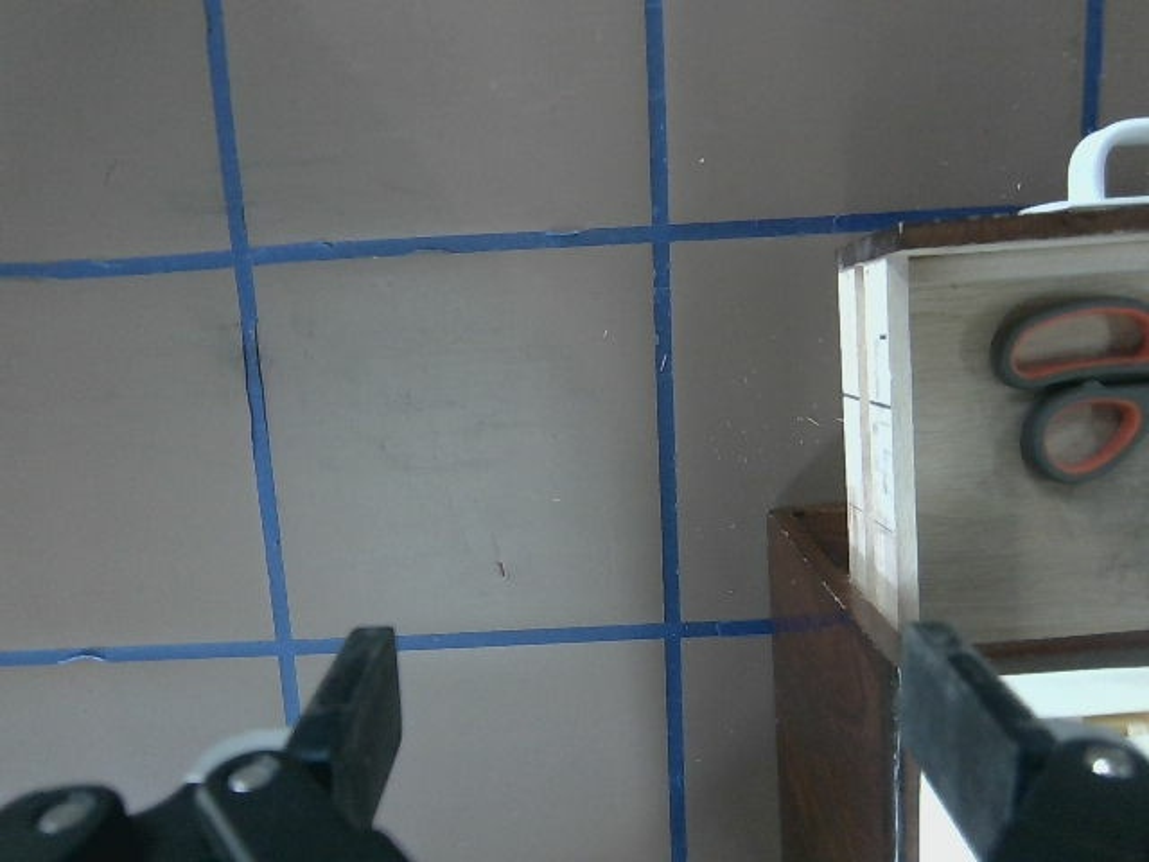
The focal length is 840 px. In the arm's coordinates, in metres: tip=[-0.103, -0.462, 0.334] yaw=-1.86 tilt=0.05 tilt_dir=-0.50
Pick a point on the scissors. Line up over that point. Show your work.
Scissors: at (1078, 387)
Going straight down, the gripper lands at: (615, 405)
Offset right in the image ≈ 0.194 m
Offset up in the image ≈ 0.023 m
Image right, in the arm's axes = (cos(yaw), sin(yaw)) = (cos(-1.86), sin(-1.86)) = (-0.285, -0.958)
Image up, in the arm's axes = (-sin(yaw), cos(yaw)) = (0.958, -0.285)
Move = offset right × image right + offset up × image up = 0.194 × (-0.285, -0.958) + 0.023 × (0.958, -0.285) = (-0.033, -0.192) m
New position = tip + move = (-0.103, -0.462) + (-0.033, -0.192) = (-0.136, -0.654) m
Length of the move = √((-0.033)² + (-0.192)²) = 0.195 m
Lined up already (within 0.02 m)? 0.195 ≥ 0.02, so no
